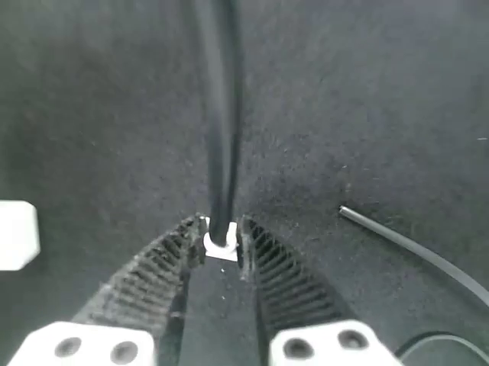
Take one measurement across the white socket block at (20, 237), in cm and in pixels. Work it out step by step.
Actual size ≈ 3.4 cm
Edge pixels: (20, 200), (20, 269)
Size in the image = 269 - 200 = 69 px
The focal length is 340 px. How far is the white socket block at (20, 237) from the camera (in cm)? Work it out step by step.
Depth = focal length · actual size / size in the image = 340 · 3.4 / 69 = 16.8 cm
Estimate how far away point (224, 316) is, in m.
0.184
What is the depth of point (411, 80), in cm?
16.1
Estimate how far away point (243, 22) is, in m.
0.157
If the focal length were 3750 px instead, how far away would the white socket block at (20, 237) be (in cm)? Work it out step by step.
Depth = focal length · actual size / size in the image = 3750 · 3.4 / 69 = 184.8 cm
